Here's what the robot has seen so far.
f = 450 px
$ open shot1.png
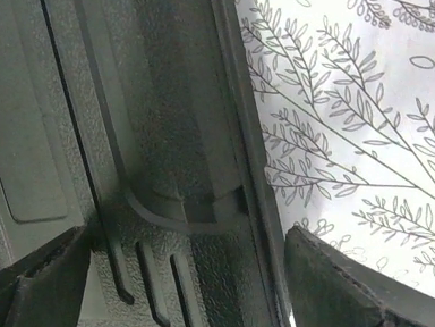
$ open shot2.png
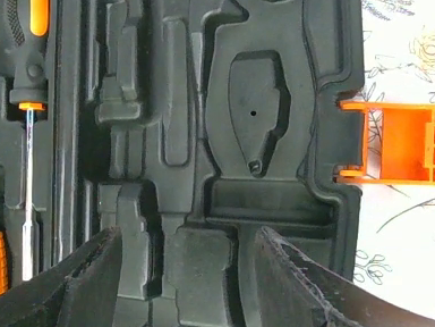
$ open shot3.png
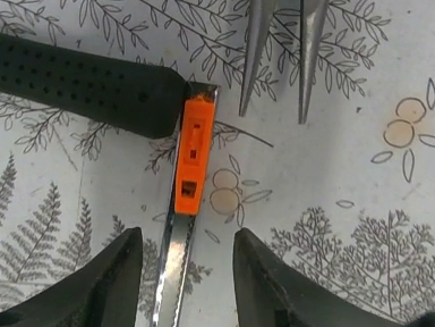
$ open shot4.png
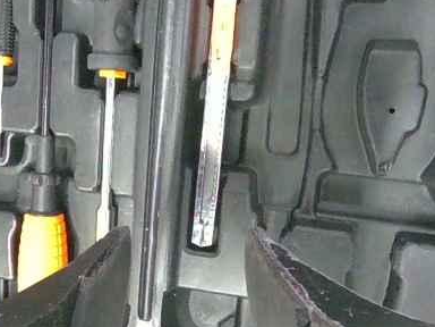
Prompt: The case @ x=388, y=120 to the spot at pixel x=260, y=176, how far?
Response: 0.064m

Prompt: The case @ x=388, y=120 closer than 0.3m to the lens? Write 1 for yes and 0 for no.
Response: 1

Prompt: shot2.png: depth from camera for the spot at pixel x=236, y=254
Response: 0.210m

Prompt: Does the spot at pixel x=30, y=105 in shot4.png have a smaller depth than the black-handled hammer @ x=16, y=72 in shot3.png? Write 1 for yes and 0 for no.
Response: 0

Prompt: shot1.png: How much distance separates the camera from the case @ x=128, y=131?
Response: 0.133m

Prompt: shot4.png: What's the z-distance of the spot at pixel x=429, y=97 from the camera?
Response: 0.208m

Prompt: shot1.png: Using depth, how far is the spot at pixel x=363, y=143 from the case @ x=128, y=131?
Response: 0.090m

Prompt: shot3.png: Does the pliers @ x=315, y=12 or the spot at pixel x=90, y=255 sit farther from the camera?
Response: The spot at pixel x=90, y=255

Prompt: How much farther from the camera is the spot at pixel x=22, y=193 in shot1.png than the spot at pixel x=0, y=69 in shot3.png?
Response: 0.021m

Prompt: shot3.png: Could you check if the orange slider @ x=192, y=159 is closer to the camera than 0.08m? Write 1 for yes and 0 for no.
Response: 0

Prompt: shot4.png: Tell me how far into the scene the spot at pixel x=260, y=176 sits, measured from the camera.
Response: 0.224m

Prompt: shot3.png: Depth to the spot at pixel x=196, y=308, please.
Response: 0.166m

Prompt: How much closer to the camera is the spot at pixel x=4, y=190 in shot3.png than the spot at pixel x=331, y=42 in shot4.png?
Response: 0.049m

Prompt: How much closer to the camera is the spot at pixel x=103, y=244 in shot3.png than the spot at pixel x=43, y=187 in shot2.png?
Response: 0.085m

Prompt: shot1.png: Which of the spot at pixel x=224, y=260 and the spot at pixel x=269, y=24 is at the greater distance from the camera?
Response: The spot at pixel x=269, y=24

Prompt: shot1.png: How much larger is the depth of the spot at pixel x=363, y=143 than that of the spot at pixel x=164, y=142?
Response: 0.042m

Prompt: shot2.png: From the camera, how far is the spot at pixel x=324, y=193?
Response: 0.191m

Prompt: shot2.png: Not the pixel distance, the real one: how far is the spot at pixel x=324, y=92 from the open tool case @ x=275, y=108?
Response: 0.024m

